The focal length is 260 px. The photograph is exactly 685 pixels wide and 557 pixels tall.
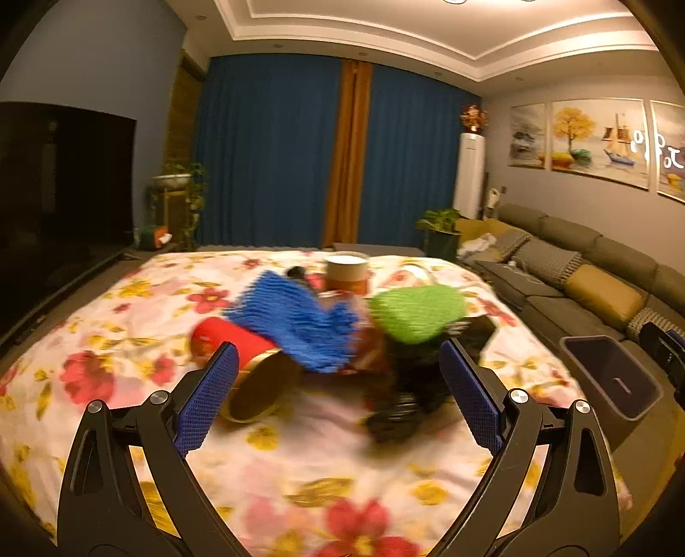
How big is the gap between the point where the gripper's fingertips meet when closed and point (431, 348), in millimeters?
86

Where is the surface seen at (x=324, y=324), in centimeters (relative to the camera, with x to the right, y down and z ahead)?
(-1.3, 4.1, 20.8)

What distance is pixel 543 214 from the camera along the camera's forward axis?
1.925 m

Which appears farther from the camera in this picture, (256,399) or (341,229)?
(341,229)

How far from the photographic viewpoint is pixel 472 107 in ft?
8.434

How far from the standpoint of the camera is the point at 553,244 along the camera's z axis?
173.9 centimetres

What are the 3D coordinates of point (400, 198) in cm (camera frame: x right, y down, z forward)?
(72.8, -91.7, 303.6)

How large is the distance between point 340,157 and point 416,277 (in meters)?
2.819

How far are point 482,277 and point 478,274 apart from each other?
45 mm

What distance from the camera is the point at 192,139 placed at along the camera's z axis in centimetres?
237.2

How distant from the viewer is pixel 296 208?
2904mm

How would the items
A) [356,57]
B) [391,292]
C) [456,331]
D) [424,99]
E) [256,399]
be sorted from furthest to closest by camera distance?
1. [424,99]
2. [356,57]
3. [391,292]
4. [256,399]
5. [456,331]

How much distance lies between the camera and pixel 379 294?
223 millimetres

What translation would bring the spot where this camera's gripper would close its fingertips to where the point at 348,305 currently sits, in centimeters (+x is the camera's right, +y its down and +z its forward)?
(0.7, -0.8, 8.7)

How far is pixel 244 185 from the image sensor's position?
269.6cm

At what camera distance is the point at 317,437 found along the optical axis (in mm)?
167

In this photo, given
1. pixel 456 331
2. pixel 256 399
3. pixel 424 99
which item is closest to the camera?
pixel 456 331

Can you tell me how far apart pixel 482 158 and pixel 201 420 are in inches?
138.19

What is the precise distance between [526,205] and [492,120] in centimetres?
133.3

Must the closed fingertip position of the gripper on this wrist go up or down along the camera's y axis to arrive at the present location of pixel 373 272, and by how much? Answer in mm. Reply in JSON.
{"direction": "up", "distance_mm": 37}

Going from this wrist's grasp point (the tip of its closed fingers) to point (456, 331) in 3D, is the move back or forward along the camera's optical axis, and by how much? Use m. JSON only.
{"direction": "forward", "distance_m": 0.035}

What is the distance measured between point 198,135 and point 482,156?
11.217 ft

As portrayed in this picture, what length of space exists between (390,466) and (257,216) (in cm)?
298.9

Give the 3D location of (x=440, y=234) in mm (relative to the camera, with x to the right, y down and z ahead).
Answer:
(479, -188, 1186)

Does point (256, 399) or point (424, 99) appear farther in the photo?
point (424, 99)

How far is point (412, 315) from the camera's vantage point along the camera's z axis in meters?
0.197

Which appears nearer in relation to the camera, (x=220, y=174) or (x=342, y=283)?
(x=342, y=283)
